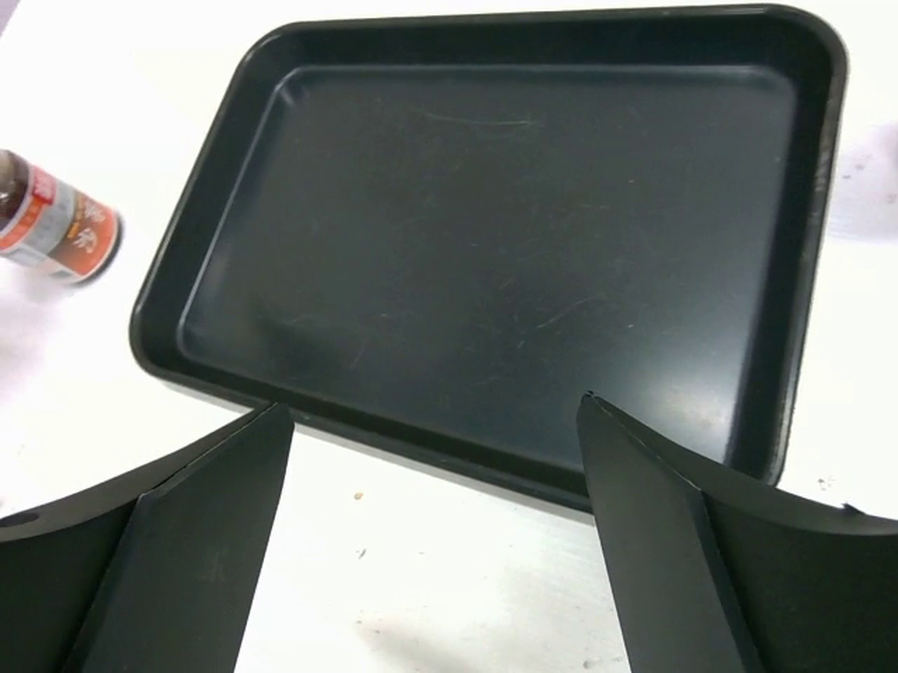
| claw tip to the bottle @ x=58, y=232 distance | 32.4 centimeters |
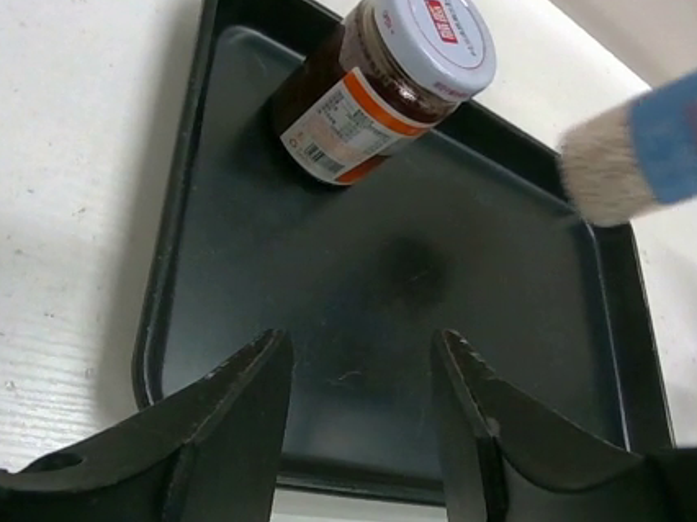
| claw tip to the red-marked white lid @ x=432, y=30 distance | 15.4 centimeters |
